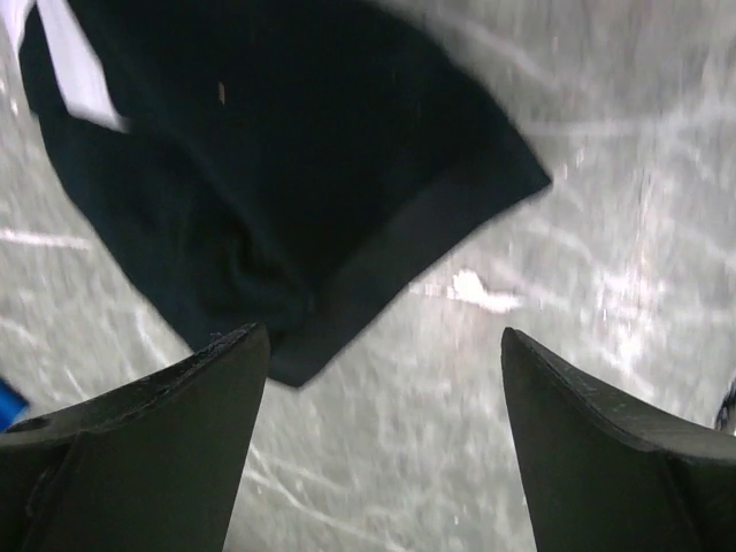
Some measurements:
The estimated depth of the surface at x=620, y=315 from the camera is 8.8 inches.
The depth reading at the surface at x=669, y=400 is 9.2 inches.
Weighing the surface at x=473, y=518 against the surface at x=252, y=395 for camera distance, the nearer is the surface at x=252, y=395.
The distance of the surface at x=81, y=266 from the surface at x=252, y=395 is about 7.8 inches.
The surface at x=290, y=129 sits 8.2 inches from the camera.
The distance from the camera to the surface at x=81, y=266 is 11.2 inches.
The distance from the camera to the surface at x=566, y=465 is 3.5 inches.
